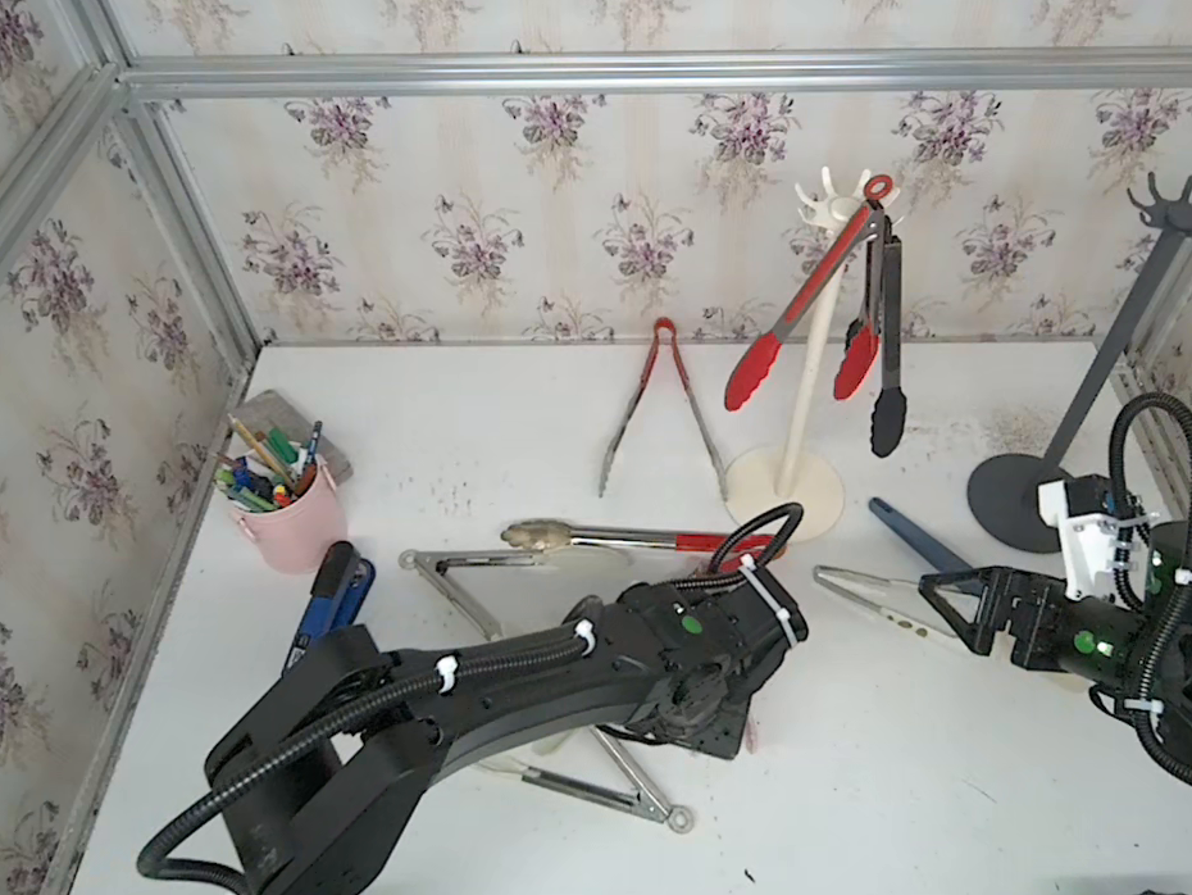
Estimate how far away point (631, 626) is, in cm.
60.3
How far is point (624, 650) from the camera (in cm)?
57.6
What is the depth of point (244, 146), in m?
1.047
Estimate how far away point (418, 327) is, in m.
1.253
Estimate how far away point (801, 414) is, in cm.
96.4
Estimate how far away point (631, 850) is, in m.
0.846
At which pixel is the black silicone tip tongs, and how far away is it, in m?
(890, 414), 0.877 m
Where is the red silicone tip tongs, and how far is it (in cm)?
(758, 357), 83.9 cm
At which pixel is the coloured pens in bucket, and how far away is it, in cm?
(269, 469), 97.6 cm
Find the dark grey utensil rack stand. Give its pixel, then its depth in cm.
(1005, 486), 110.0 cm
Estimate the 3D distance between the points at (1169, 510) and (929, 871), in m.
0.523
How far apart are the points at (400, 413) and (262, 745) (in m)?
0.785
